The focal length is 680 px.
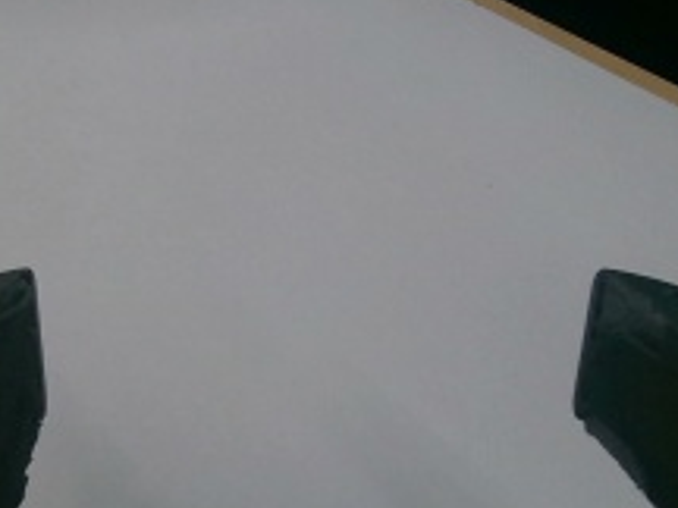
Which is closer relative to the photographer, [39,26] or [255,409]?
[255,409]

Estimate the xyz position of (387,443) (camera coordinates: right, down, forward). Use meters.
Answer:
(0.011, 0.047, 0.172)

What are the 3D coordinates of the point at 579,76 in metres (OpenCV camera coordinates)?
(0.131, -0.099, 0.398)

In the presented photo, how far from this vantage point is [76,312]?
6.83 inches

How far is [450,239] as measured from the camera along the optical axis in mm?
245

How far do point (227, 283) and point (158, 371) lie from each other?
3.8cm

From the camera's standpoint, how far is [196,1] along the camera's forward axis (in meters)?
0.34

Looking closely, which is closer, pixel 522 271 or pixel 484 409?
pixel 484 409

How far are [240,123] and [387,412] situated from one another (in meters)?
0.14

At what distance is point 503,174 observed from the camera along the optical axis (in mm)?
292

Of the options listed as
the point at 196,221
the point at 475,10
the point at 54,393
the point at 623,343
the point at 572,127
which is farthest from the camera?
the point at 475,10

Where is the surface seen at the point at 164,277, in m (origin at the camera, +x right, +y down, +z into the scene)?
(-0.050, 0.007, 0.192)

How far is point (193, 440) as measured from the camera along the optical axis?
0.16 meters

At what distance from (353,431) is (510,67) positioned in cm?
26.8

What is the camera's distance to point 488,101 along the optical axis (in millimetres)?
341

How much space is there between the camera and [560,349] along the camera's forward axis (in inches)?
8.56

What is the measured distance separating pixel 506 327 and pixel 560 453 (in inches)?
1.73

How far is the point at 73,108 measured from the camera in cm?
24.2

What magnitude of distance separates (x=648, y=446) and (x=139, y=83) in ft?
0.77

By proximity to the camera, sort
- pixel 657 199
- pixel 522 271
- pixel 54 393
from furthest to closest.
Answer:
pixel 657 199
pixel 522 271
pixel 54 393

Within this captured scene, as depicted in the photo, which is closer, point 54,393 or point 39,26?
point 54,393

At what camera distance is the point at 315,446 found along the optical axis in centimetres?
16.5
